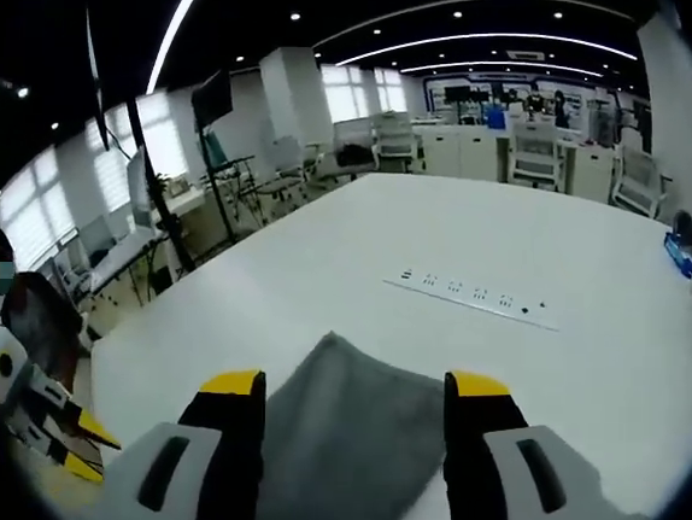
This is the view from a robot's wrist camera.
The distance from the camera to the spot at pixel (517, 89) is 3.83 m.
The distance from the camera to the white power strip at (469, 301) is 0.34 m.
The distance from the camera to the spot at pixel (245, 109) is 3.78 m.
The distance from the camera to the spot at pixel (158, 170) is 3.09 m.
The distance from the camera to the towel at (347, 444) is 0.20 m.
